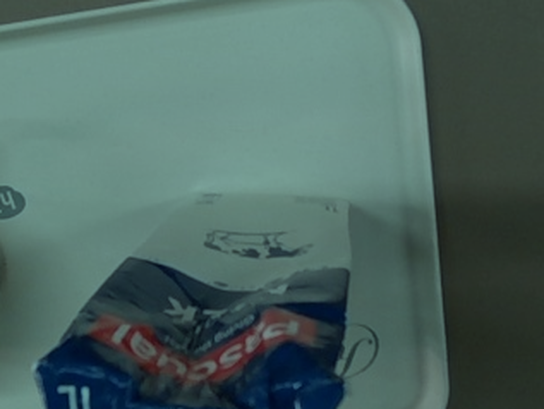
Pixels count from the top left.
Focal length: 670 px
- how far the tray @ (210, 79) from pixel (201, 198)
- 5.3 centimeters
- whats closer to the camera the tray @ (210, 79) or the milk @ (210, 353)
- the milk
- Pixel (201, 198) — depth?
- 29.4 centimeters
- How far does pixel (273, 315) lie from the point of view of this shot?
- 13.9 centimeters
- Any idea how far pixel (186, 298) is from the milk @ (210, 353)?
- 2.5 centimeters
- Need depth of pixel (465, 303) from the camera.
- 31.1 centimeters
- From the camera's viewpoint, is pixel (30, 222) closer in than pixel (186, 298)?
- no
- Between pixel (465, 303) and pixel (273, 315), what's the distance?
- 19.6 centimeters
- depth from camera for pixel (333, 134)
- 29.9 centimeters
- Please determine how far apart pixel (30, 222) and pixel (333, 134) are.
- 15.1 centimeters
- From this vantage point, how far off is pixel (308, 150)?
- 30.2 centimeters
